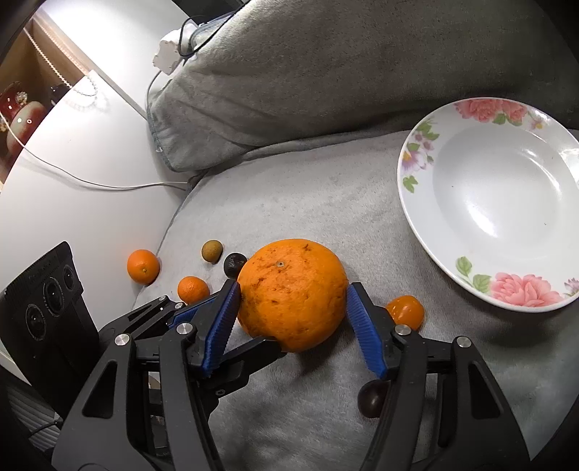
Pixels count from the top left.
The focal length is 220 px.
depth of the plate located at (416, 203)
Report lengths in inches. No need to be exact.
5
closer one? the spot at (435, 338) / the spot at (117, 109)
spot at (435, 338)
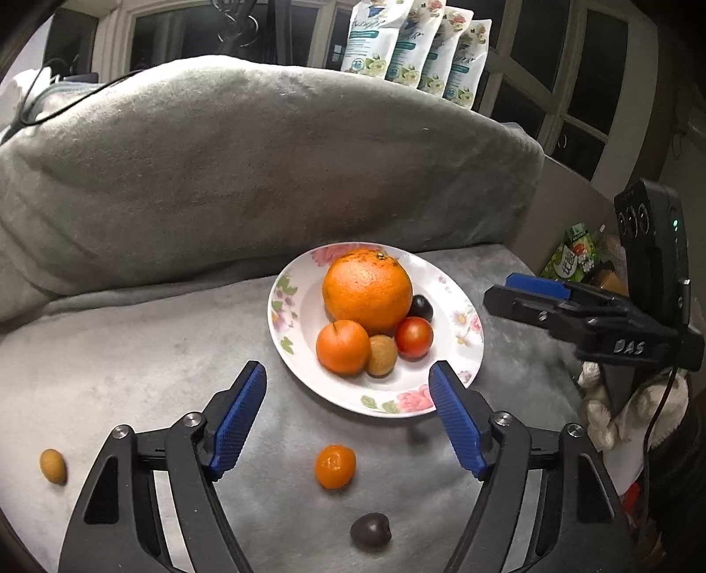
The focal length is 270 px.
depth of the grey blanket located at (132, 352)
Report lengths in inches. No need to be exact.
7
closer one? the spot at (505, 349) / the red tomato located at (413, 338)
red tomato located at (413, 338)
